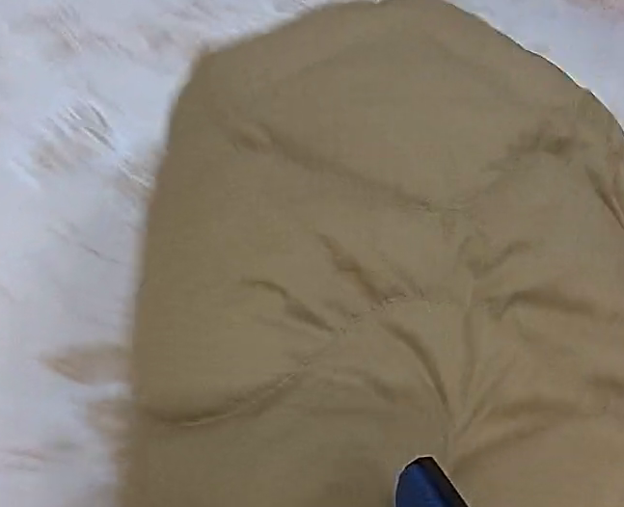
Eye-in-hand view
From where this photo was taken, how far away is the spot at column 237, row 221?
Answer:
17.7cm from the camera.
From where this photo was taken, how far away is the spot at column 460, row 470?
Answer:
13.0cm from the camera.
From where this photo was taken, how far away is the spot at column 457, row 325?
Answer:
15.4cm from the camera.
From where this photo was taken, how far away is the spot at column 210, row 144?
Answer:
20.4cm from the camera.
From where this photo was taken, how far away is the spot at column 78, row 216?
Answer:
30.0cm from the camera.
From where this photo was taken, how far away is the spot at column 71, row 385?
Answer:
22.6cm from the camera.
